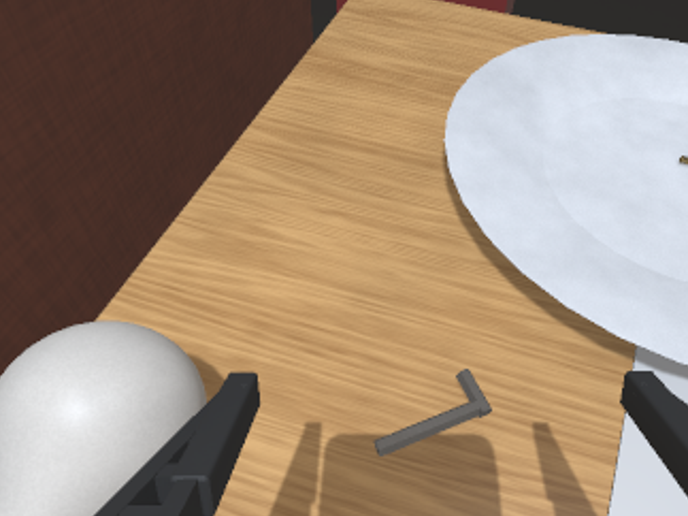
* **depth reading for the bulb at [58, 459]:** 5.3 in
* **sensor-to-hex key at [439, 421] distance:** 7.1 in
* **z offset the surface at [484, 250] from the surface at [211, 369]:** 1.4 in
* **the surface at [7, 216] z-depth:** 9.1 in
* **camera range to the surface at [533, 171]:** 10.4 in
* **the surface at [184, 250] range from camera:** 9.6 in
